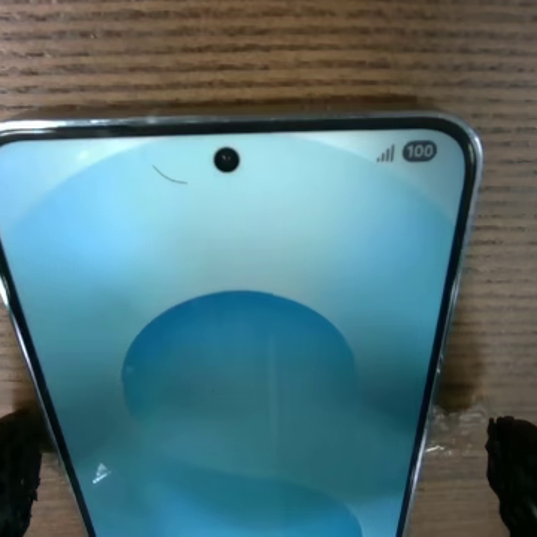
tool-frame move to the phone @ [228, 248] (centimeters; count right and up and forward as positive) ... [-1, 4, 0]
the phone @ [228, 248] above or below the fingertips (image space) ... above
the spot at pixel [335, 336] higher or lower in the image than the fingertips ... higher
